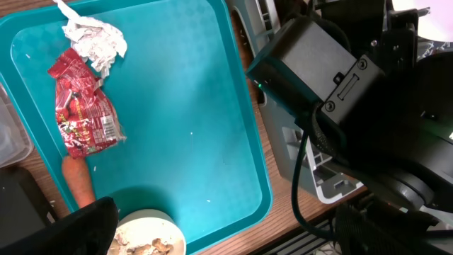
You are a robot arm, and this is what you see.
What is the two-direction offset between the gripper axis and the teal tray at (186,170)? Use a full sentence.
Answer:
Aligning the claw with the teal tray at (186,170) in the gripper frame takes 6.7 cm left and 15.6 cm down.
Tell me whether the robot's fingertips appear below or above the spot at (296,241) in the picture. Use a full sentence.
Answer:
The robot's fingertips appear above the spot at (296,241) in the picture.
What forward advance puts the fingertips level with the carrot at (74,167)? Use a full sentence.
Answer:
Looking down the gripper's axis, the fingertips are behind the carrot at (74,167) by 17.7 cm.
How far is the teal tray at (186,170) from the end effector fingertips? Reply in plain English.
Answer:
Straight-line range from the fingertips to the teal tray at (186,170): 29.2 cm.
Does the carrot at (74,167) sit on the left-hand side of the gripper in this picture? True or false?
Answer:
True.
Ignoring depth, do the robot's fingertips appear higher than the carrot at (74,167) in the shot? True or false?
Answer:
False.
